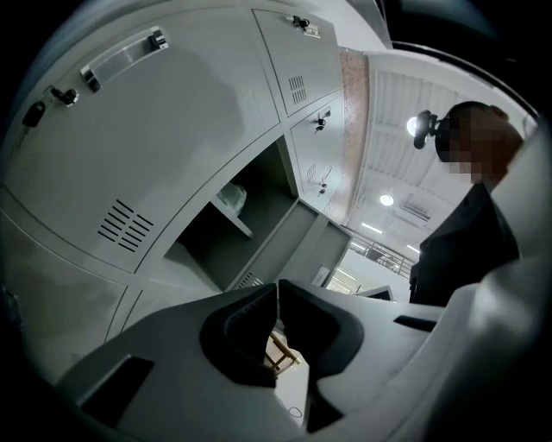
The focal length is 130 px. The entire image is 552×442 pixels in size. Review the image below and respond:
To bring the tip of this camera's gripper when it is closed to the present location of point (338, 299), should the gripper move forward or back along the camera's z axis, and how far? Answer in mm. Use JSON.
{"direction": "back", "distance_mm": 44}

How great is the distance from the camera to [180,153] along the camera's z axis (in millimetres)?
152

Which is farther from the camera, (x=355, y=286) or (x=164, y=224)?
(x=355, y=286)

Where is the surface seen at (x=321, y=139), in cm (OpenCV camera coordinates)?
(16.8, -30.2, 43.3)

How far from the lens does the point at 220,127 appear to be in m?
0.177

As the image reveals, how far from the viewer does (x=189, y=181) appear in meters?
0.180

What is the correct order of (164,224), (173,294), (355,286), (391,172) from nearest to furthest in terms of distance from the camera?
(164,224)
(173,294)
(391,172)
(355,286)

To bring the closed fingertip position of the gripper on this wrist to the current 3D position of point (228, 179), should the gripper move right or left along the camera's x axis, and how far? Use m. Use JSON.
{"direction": "left", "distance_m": 0.101}

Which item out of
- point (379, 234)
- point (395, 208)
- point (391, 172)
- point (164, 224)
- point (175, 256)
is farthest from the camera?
point (379, 234)

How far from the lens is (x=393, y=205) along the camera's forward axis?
144.25 inches

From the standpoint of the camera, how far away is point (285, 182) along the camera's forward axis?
0.448 meters

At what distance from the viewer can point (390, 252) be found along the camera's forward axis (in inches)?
157.77

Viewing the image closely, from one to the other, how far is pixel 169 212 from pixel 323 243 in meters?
0.447

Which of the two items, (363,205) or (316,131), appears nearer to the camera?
(316,131)

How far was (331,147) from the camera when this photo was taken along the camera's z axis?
531mm

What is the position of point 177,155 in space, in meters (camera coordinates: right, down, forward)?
(-0.143, -0.092, 0.150)

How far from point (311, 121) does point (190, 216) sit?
426 millimetres

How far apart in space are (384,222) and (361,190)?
170.1 centimetres

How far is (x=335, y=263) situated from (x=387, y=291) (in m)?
0.278

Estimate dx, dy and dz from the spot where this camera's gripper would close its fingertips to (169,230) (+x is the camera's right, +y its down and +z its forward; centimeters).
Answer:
(-18.8, -3.4, 7.3)

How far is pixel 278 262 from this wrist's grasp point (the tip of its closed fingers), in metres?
0.324

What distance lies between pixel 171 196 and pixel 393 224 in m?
6.171

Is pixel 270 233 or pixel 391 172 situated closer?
pixel 270 233

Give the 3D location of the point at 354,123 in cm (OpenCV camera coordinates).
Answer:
(138.0, -170.3, 178.4)

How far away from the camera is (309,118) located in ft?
1.085

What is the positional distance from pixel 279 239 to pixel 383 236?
19.819ft

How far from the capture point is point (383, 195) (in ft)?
12.097
